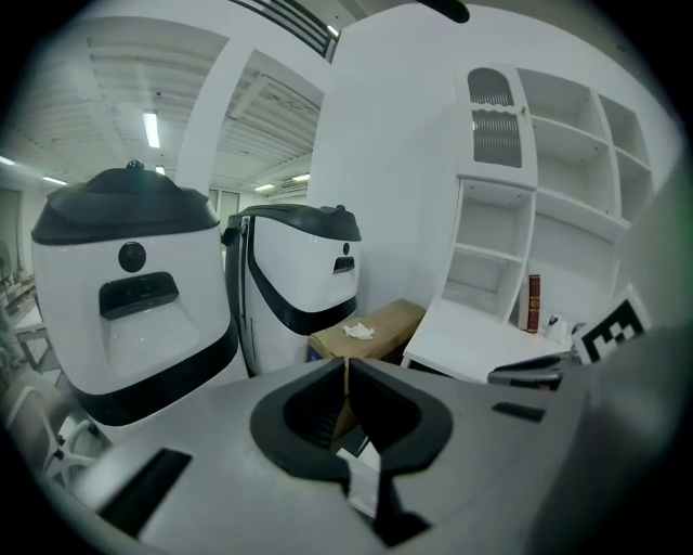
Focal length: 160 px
Q1. The point at (485, 280) and the point at (460, 193): distance (mm)? Roughly is fine. Just the number.
A1. 437

Q2. Could you tell me how far apart the point at (335, 275) and the point at (278, 322) really are (mm)? Roughly is fine. Just the number.
A2. 291

Q3. How far are the point at (224, 289) and the point at (238, 194) from each other (mm)? Roughly is fine. Just the number.
A3. 6480

Q4. Range to the point at (485, 280) (mm)? Roughly is fine. Just the number.
A4. 647

Q5. Say the depth of the point at (224, 289). (Unit: mm) Roughly is fine. Just the number.
A5. 430

Q6. Which of the two, the point at (238, 194) or the point at (335, 275), is further from the camera?
A6. point at (238, 194)

Q7. What distance is the point at (460, 193) from the camera at (mm)? Roughly is fine. Just the number.
A7. 493

